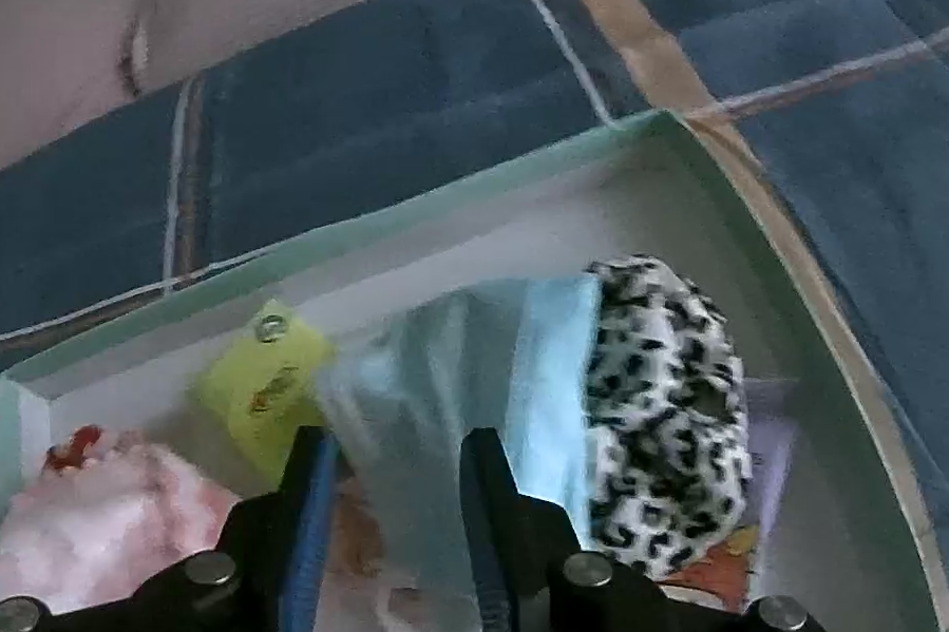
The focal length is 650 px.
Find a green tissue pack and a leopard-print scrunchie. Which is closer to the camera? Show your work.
Green tissue pack: pixel (266, 382), depth ≈ 20.3 cm
Leopard-print scrunchie: pixel (668, 429), depth ≈ 13.7 cm
Compare the depths: 13.7 < 20.3
Answer: leopard-print scrunchie
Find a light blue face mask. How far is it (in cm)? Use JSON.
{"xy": [463, 377], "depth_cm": 15.0}
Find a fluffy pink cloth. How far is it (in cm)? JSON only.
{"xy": [103, 528], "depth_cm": 17.5}
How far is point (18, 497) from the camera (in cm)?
19.1
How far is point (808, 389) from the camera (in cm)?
15.8
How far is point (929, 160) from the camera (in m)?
0.179
